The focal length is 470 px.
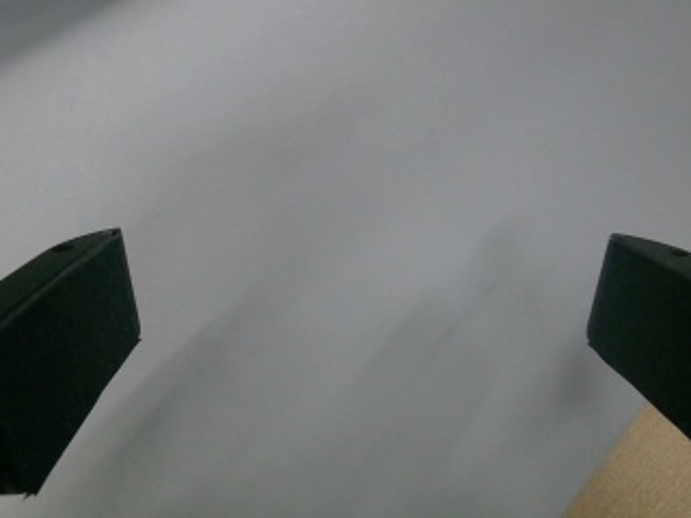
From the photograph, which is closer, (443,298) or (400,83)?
(443,298)

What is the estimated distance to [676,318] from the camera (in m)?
0.07

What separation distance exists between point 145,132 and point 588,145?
0.14 meters

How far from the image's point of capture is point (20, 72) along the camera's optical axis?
0.507ft

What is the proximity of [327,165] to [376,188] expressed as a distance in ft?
0.06

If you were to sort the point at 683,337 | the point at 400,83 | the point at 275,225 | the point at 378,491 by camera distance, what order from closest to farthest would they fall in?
the point at 683,337, the point at 378,491, the point at 275,225, the point at 400,83

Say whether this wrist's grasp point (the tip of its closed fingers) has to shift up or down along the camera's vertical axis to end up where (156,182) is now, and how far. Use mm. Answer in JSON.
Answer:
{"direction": "up", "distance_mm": 25}

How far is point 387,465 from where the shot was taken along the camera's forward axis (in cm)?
10.9

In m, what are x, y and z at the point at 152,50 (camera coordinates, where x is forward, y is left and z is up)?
(0.160, 0.067, 0.072)

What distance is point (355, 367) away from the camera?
11.8 cm

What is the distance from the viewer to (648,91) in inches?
6.24

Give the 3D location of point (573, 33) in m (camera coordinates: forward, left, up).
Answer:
(0.168, -0.081, 0.080)

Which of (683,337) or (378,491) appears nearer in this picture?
(683,337)

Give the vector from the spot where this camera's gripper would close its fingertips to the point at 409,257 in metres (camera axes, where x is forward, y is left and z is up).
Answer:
(0.019, -0.011, 0.002)

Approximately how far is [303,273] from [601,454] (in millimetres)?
85

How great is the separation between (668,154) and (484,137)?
0.188ft

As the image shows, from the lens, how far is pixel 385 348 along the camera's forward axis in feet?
0.40

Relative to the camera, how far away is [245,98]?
0.501 ft

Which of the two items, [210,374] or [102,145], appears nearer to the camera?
[210,374]

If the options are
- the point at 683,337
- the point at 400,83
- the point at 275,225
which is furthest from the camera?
the point at 400,83

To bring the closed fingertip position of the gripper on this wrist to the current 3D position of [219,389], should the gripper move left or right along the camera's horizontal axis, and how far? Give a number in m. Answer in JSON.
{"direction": "left", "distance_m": 0.037}

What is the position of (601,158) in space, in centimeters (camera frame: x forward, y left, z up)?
(14.7, -7.9, 3.1)

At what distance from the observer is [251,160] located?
14.3 centimetres

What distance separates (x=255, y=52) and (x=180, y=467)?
13.1 cm

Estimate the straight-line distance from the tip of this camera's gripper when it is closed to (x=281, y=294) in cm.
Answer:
2.8

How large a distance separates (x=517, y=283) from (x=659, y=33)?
0.12 meters

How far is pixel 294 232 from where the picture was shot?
133mm
